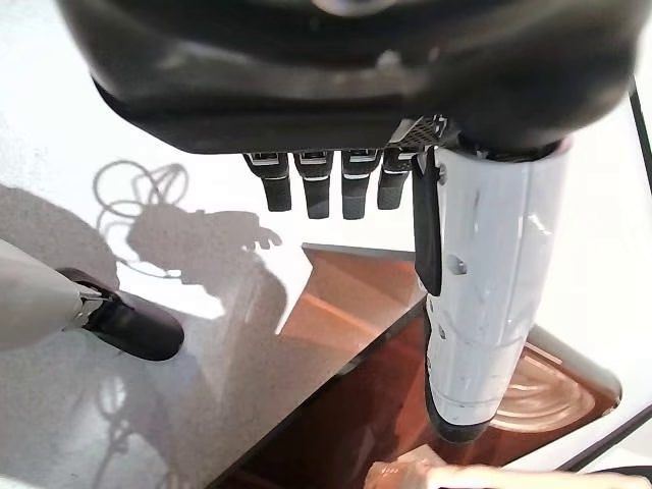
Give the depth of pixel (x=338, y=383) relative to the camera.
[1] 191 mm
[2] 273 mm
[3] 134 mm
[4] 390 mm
2
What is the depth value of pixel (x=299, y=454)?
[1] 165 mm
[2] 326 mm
2
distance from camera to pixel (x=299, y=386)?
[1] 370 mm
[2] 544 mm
2
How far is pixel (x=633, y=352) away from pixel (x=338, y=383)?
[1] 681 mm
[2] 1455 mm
2
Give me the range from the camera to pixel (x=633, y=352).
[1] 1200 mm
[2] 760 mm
1
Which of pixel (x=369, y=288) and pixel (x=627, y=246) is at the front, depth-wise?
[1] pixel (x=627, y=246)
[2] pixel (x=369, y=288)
2
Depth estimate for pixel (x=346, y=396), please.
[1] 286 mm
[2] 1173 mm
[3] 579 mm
1
